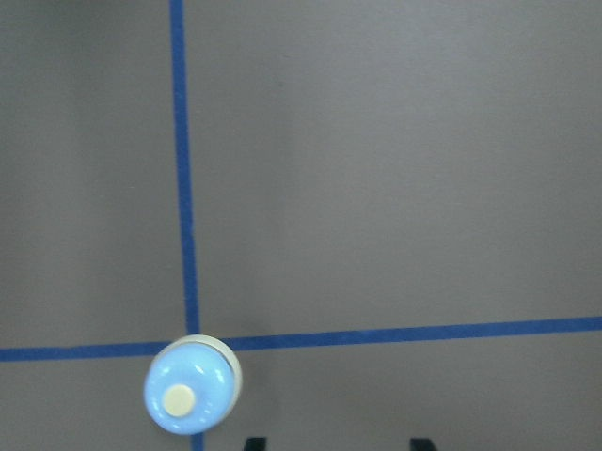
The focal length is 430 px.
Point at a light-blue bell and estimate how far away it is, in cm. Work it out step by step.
Location: (193, 384)
Opposite edges: (159, 352), (224, 416)
Span in the image = sqrt((224 - 159)**2 + (416 - 352)**2) = 91 px
True span ~ 6.1 cm
Distance = focal length * true span / span in the image = 430 * 6.1 / 91 = 28.8 cm
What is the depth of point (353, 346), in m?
0.311
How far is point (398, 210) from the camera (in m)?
0.310
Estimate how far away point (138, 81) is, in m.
0.322
